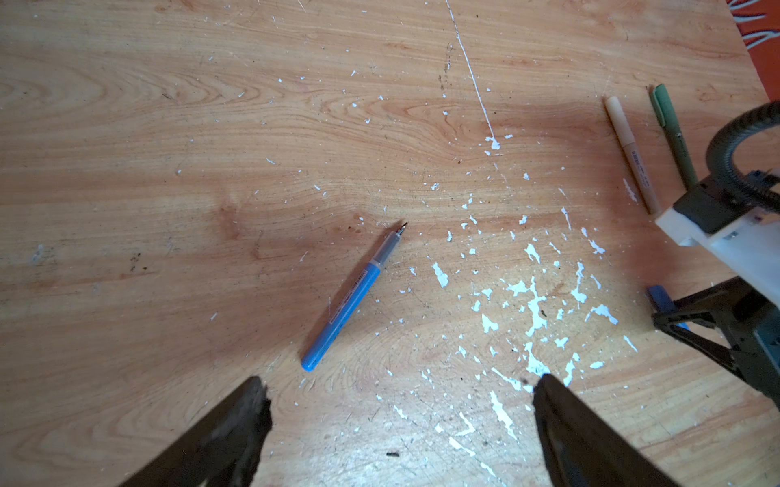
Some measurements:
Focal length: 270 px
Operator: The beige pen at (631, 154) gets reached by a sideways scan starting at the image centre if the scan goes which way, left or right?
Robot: right
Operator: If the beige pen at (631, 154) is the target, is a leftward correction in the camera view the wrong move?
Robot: yes
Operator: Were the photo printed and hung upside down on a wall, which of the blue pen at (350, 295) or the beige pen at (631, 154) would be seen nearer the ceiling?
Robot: the blue pen
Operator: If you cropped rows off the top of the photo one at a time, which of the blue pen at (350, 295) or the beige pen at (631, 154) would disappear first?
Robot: the beige pen
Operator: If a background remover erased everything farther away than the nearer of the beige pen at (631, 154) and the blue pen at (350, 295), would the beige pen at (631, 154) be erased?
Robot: yes
